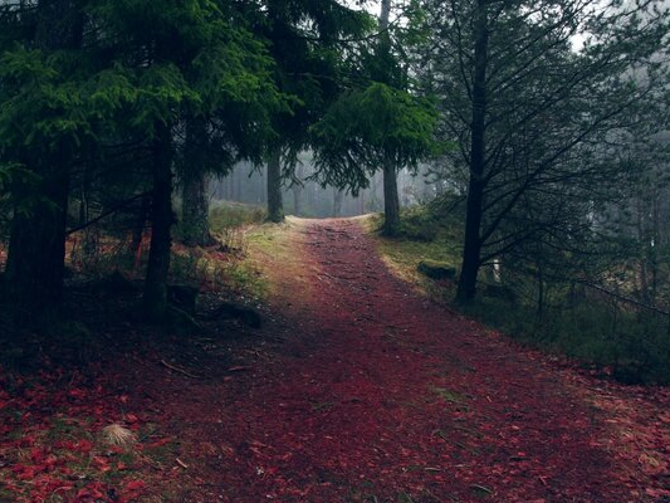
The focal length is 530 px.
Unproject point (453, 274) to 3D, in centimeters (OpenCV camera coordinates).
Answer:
(377, 74, 1678)

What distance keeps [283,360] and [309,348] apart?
33.5 inches

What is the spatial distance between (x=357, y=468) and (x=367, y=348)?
4010 millimetres

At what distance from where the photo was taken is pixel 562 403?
7.71 metres

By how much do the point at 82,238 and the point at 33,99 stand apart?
6347 mm

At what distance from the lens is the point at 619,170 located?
11.4 meters

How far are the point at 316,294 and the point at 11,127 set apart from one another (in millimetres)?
8331

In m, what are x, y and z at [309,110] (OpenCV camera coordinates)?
(-0.43, -2.42, 9.03)

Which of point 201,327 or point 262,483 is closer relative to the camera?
point 262,483

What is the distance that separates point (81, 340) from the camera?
714cm

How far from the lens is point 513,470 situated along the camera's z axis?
5741 mm

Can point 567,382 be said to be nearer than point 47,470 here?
No

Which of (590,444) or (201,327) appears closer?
(590,444)

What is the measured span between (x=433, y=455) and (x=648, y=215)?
54.7 ft

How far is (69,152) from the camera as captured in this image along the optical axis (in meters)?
6.76

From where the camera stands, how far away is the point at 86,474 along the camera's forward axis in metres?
4.67

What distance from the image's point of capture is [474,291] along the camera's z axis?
13.8 m

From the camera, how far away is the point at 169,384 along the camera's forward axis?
6.97 metres

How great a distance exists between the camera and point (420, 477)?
5590 millimetres

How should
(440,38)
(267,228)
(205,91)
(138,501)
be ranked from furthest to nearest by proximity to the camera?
1. (267,228)
2. (440,38)
3. (205,91)
4. (138,501)

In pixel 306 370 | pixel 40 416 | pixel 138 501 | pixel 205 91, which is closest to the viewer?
pixel 138 501

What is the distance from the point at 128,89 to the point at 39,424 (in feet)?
12.0

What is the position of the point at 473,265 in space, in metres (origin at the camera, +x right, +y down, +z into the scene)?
(3.56, 0.37, 13.55)
